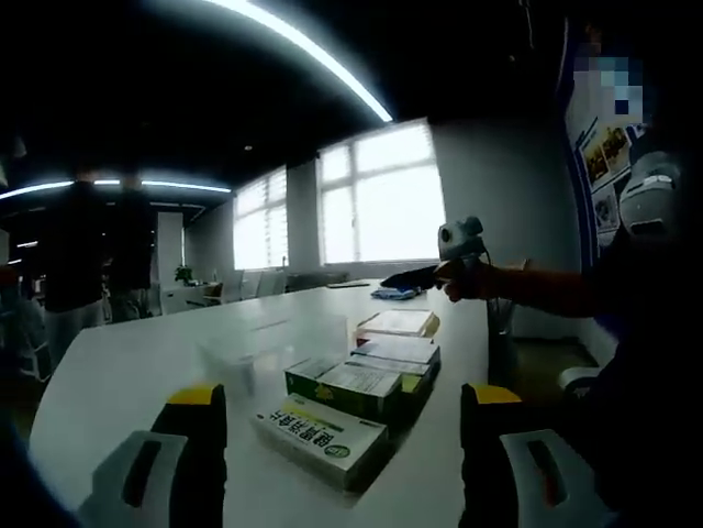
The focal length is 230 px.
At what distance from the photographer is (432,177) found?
7.925 ft

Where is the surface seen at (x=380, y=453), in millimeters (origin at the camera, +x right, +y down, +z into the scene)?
(29, 155, 164)

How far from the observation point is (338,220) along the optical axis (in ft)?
10.739

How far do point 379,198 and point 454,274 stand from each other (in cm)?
278.2

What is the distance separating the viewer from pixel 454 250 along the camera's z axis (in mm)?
367

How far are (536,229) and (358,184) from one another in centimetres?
233.1

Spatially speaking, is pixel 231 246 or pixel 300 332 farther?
pixel 231 246

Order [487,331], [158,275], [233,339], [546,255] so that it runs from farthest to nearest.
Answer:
[158,275], [546,255], [233,339], [487,331]

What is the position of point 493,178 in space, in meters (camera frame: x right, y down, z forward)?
(1.582, -1.097, 1.982)

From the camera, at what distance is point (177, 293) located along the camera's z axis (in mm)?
2868

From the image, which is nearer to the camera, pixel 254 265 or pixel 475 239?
pixel 475 239

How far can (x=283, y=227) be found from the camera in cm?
390.0

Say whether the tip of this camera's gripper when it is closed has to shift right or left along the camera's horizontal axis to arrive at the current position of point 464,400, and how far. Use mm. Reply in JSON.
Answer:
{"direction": "right", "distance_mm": 58}

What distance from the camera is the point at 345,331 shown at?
0.593 m

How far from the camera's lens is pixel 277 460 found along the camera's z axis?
159 mm

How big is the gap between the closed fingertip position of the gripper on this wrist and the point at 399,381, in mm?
122

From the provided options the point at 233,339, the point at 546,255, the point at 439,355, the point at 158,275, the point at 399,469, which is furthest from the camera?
the point at 158,275

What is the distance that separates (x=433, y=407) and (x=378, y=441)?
105 mm

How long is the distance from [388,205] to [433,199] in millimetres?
593

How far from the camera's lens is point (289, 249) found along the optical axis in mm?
3841

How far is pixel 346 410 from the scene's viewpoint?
0.669 ft

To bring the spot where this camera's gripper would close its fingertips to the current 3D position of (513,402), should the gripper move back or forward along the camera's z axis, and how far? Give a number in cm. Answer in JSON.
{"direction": "back", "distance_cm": 5.5}

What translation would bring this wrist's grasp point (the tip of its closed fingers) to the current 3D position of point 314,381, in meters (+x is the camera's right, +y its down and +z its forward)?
(-0.032, 0.055, 0.102)

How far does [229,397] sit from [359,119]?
362.9 centimetres

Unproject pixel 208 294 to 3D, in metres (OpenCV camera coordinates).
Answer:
(-2.228, 0.227, 3.230)

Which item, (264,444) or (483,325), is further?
(483,325)

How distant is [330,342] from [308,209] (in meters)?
3.318
